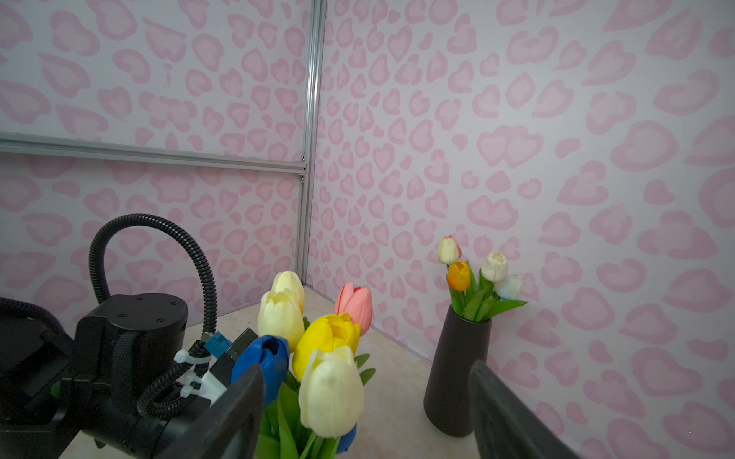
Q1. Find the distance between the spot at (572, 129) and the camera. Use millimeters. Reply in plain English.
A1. Looking through the camera, the spot at (572, 129) is about 456 millimeters away.

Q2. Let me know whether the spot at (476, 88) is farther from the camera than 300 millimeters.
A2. yes

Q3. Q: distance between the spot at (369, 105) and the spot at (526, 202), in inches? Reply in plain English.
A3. The distance of the spot at (369, 105) from the spot at (526, 202) is about 18.5 inches.

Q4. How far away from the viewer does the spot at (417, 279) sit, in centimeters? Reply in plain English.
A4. The spot at (417, 279) has a depth from the camera of 67.4 centimeters.

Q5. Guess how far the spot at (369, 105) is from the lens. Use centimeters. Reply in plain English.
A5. Looking through the camera, the spot at (369, 105) is about 72.6 centimeters away.

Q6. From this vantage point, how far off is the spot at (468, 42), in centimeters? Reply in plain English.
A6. Looking through the camera, the spot at (468, 42) is about 55.2 centimeters away.

